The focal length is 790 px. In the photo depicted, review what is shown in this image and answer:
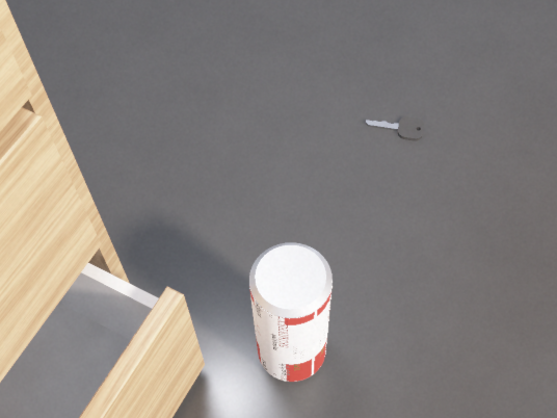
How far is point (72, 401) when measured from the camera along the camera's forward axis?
582mm

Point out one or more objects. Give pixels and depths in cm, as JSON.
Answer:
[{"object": "can", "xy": [291, 310], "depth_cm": 48.6}, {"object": "key", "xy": [402, 128], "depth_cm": 71.5}]

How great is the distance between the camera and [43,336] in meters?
0.609

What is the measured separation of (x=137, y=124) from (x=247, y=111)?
3.96 inches

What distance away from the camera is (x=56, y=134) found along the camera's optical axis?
1.364ft

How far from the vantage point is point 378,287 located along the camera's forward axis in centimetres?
63.9

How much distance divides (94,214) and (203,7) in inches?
14.70

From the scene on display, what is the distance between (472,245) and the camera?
25.85 inches

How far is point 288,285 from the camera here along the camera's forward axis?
49.4 cm

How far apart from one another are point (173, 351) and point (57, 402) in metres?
0.127

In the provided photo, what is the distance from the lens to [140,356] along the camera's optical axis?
0.465 meters

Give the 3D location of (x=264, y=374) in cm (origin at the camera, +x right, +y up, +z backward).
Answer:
(-1.1, -12.8, -60.3)

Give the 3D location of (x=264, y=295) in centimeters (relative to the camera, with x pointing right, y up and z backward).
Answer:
(-0.9, -5.4, -49.1)

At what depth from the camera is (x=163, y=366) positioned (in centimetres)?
50.8
